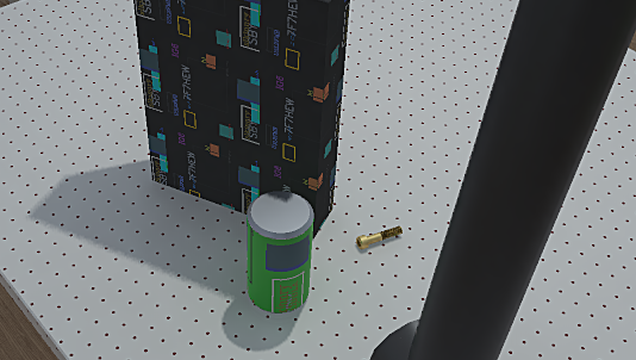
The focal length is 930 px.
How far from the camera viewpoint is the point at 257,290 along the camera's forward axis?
95.6cm

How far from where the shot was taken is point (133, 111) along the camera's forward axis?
120.6 cm

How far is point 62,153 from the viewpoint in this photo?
44.91 inches

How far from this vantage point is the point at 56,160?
1.131 m

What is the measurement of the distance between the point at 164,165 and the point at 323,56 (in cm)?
28.9

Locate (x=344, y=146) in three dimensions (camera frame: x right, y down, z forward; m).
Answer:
(0.033, -0.043, 1.174)

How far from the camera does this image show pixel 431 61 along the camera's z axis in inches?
51.69

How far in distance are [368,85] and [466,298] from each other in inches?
25.01

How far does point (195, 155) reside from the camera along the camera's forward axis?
104.9 cm

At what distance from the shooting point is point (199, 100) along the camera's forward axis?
0.991 metres

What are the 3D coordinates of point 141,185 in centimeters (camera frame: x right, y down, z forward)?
(-21.2, 0.6, 110.6)

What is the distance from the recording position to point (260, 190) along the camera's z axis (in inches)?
40.95

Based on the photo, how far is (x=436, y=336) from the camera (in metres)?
0.710

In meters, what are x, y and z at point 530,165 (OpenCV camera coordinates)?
(0.131, -0.009, 0.583)
